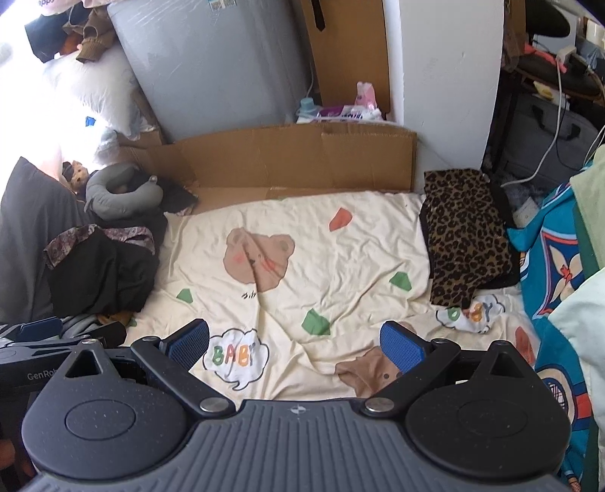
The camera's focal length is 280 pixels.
Checking: how far is pixel 224,72 from pixel 123,315, in centimeters? Tell me briefly.
Answer: About 73.8 centimetres.
Could you estimate how far pixel 214,367 is from the camera, in centimeters? Tell me briefly.
Answer: About 59.1 centimetres from the camera.
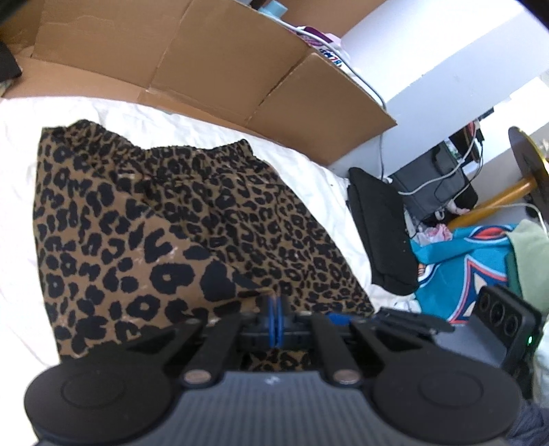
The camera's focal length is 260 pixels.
Checking: how far is pixel 285,184 from pixel 408,104, in centimeters? Tell me briefly.
Answer: About 31.0 centimetres.
Could you estimate how far pixel 318,184 is from the camera, in centimeters? Tell me briefly.
Answer: About 45.3 centimetres from the camera.
